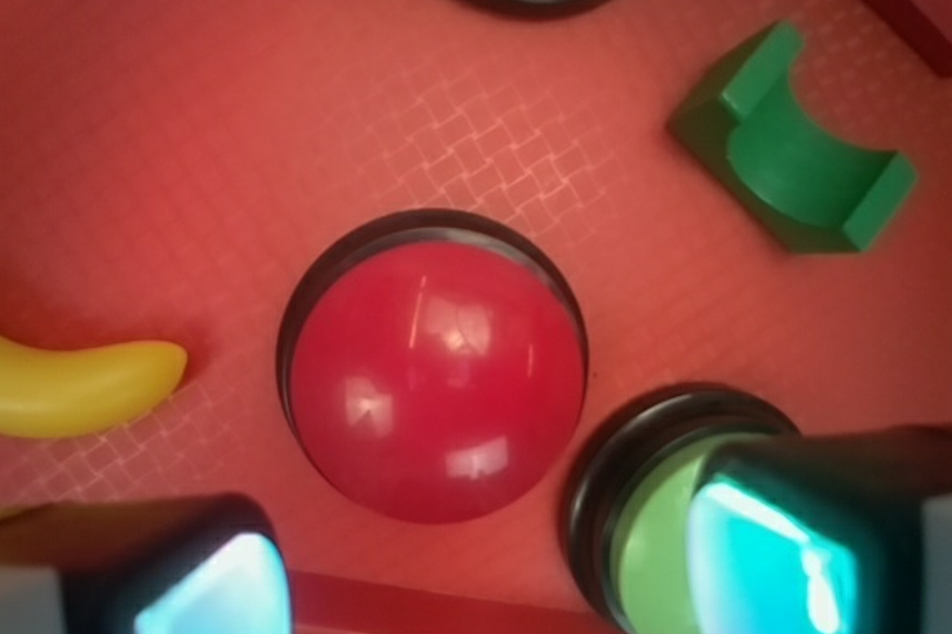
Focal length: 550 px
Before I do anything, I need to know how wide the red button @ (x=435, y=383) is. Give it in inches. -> 2.7 inches
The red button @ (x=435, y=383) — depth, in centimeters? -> 12.6 centimeters
